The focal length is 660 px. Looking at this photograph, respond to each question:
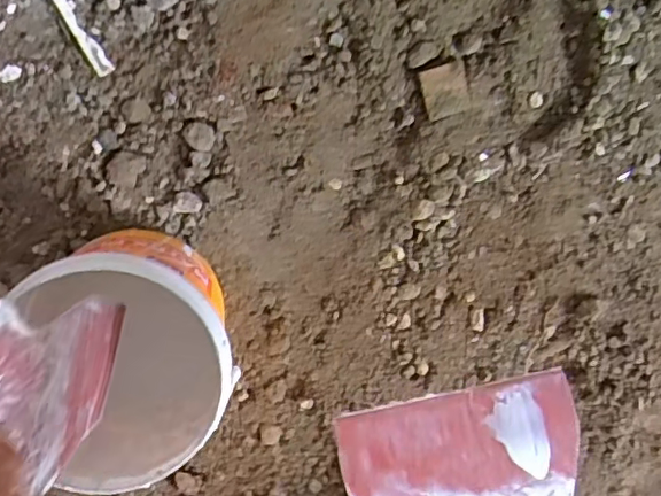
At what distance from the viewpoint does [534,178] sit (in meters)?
0.597

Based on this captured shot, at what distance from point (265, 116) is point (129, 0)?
0.467 ft

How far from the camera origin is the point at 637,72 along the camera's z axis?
0.591 m

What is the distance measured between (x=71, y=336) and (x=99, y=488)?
0.373 feet

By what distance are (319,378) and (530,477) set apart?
0.924 feet

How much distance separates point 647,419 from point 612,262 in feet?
0.522

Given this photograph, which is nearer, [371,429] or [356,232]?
[371,429]

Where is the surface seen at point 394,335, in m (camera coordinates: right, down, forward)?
(0.058, 0.080, 0.601)

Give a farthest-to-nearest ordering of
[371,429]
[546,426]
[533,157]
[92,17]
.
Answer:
[533,157] > [92,17] > [546,426] > [371,429]

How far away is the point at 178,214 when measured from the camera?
1.843 ft

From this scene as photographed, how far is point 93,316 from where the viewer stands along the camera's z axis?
411 millimetres

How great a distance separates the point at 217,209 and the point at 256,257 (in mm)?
55

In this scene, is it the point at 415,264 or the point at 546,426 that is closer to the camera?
the point at 546,426

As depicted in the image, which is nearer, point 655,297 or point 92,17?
point 92,17

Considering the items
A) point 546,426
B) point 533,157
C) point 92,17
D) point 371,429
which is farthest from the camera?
point 533,157

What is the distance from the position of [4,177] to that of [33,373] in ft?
0.837

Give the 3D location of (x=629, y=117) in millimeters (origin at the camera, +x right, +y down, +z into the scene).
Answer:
(270, -118, 596)

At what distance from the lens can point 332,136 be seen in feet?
1.890

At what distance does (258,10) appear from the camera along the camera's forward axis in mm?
545

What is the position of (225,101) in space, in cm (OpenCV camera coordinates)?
(-8.8, -12.3, 55.4)

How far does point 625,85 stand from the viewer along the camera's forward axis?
590 millimetres

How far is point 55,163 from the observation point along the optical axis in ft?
1.807

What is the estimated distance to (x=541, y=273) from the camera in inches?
24.02
